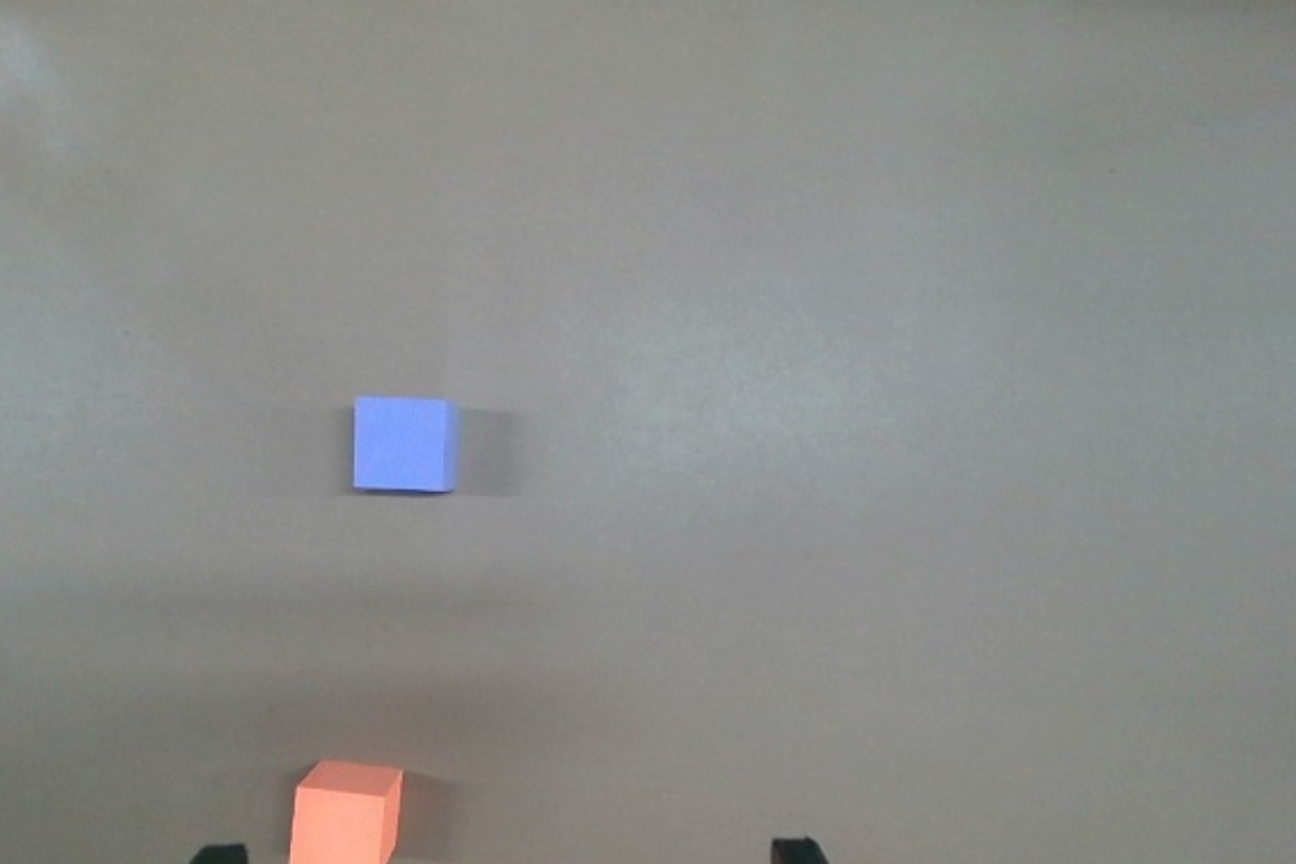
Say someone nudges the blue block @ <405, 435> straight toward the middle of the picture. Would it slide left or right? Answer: right
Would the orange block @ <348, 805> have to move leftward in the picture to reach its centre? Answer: no
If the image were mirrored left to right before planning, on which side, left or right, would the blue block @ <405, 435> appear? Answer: right
